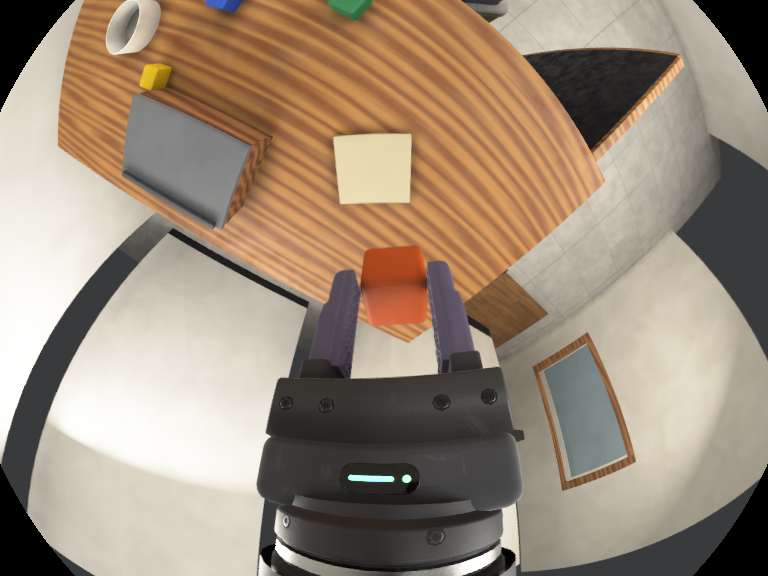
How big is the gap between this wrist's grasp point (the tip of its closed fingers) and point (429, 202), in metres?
0.259

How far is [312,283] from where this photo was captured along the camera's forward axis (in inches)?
18.33

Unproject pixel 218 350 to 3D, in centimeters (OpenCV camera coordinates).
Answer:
(-111.3, 42.0, 142.8)

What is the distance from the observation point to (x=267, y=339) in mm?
1731

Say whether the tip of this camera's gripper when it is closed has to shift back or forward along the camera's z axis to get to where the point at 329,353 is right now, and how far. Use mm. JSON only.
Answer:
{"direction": "back", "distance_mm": 40}

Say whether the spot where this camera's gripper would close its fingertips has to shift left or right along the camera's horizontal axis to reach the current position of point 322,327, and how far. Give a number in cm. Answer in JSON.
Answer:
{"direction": "left", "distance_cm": 2.9}

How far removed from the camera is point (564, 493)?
1.370 meters

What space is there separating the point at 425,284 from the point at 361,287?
3.3 centimetres

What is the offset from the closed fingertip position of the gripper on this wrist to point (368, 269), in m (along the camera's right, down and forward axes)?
(-0.013, -0.005, 0.009)

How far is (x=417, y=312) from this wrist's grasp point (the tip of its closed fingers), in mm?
28

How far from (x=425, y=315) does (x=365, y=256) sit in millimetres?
50

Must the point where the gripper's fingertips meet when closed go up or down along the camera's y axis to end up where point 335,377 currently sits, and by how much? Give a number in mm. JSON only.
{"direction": "down", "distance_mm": 39}

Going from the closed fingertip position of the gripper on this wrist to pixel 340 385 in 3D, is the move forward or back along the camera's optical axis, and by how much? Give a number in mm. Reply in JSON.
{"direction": "back", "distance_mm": 61}

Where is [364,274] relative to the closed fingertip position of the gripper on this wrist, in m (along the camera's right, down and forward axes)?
(-0.015, -0.002, 0.007)

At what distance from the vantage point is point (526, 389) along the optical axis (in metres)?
2.386

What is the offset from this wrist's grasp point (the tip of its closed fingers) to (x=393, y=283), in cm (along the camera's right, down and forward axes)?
(0.1, 0.3, 0.1)

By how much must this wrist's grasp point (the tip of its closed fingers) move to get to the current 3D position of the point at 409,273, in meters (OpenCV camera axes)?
(0.009, -0.002, 0.003)

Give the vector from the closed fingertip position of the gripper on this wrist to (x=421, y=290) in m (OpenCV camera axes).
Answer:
(0.015, 0.007, 0.002)

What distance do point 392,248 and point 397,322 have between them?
0.044 metres

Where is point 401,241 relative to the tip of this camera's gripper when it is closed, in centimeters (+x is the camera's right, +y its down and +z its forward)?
(2.4, -6.9, 27.0)
